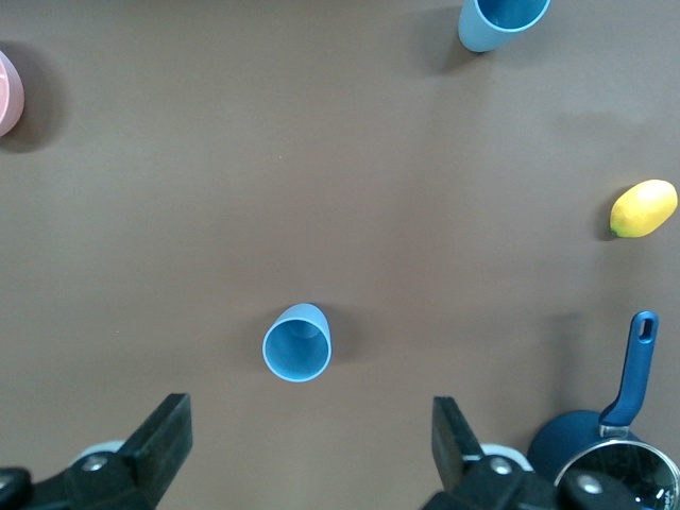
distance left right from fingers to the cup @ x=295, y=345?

Left by 47 mm.

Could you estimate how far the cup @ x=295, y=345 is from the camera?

545 mm.

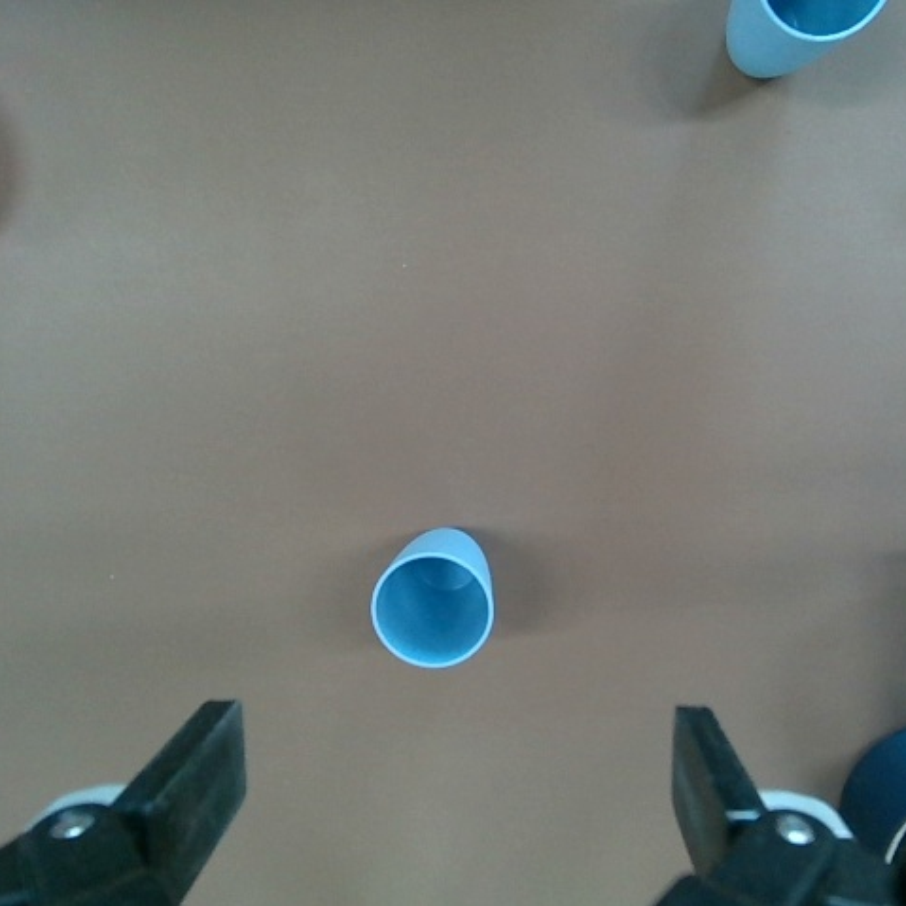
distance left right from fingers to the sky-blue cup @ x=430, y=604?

Left by 47 mm.

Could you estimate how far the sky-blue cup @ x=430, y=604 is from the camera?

544 mm.

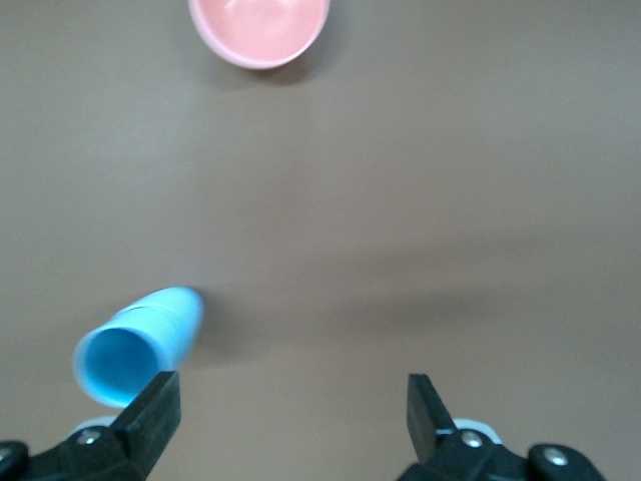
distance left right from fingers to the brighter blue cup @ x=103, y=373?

Left by 186 mm.

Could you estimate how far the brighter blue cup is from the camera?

347 mm.

